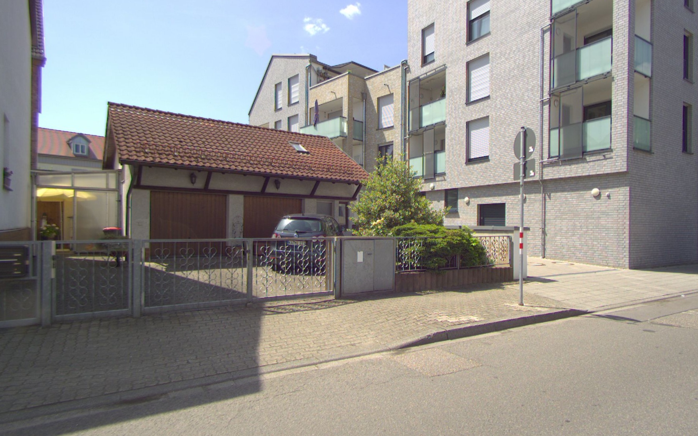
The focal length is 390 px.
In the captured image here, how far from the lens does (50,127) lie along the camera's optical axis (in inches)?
1626

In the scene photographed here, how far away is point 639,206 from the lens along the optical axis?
14261 mm

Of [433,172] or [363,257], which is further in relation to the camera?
[433,172]

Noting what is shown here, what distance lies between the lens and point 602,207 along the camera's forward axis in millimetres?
14251

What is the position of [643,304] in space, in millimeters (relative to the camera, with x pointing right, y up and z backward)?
(6016, -1699, -7955)

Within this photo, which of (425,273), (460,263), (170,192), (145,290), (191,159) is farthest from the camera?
(170,192)

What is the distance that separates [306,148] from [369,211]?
200 inches

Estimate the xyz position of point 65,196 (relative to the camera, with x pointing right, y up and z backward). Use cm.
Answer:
(-970, 71, -1338)

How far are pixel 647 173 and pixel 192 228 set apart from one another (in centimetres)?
1673

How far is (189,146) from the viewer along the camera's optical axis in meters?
12.7

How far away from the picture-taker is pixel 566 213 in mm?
15399

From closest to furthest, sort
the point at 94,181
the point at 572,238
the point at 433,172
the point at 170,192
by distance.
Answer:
the point at 170,192, the point at 94,181, the point at 572,238, the point at 433,172

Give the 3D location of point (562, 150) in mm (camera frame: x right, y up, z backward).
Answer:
(8371, 2547, -15366)

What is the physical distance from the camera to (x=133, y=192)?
12066 millimetres

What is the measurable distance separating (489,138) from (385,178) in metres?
8.41

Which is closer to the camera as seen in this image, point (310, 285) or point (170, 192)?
point (310, 285)

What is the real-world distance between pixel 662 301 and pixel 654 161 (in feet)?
30.0

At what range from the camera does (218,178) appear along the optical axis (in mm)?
13556

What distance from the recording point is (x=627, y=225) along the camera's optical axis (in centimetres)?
1379

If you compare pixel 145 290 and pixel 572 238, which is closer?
pixel 145 290

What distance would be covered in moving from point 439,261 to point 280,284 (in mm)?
3576

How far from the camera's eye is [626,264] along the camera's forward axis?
13.7 metres

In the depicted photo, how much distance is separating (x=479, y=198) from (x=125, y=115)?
1527 cm
